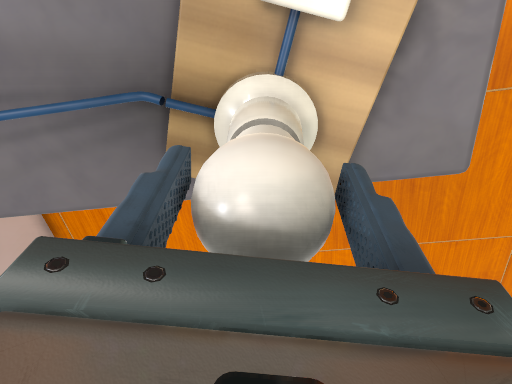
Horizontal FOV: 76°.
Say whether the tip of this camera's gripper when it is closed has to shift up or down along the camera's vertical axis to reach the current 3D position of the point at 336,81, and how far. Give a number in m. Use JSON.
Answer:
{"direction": "up", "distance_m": 0.060}

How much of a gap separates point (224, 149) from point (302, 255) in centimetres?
4.9

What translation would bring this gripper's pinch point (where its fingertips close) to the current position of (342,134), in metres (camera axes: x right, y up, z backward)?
(0.054, 0.029, -0.061)

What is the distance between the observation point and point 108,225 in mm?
102

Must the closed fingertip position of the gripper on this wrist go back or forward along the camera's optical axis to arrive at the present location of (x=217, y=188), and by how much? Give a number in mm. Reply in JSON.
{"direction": "back", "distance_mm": 48}

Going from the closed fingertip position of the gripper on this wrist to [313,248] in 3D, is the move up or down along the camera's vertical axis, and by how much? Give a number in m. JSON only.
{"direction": "down", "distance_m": 0.031}

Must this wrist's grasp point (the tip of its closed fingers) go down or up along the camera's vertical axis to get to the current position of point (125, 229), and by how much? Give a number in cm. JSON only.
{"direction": "down", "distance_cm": 2.1}

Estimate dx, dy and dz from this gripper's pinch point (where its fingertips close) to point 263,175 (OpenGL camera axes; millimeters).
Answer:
(-2, -4, 52)

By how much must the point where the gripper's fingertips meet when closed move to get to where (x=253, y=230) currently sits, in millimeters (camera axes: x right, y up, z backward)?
(-5, -23, 53)

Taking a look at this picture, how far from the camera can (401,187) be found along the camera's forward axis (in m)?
0.780

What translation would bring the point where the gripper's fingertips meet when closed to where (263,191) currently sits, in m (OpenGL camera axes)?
(-0.002, -0.010, 0.053)

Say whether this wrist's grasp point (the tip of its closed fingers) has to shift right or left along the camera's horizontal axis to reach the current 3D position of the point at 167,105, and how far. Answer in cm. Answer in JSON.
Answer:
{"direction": "left", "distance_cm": 6.1}

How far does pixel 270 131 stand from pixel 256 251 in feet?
0.204

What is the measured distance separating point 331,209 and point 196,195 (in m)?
0.051

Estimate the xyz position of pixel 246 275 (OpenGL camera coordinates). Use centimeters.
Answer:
(-0.2, -1.8, -7.3)

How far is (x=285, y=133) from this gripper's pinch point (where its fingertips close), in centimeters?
2.1

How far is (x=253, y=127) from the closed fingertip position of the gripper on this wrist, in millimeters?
23

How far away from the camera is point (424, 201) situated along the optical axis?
0.798 m

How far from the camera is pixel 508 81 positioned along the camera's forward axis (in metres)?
0.646

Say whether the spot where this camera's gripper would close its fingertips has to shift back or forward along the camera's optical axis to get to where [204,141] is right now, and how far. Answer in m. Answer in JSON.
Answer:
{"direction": "forward", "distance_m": 0.068}
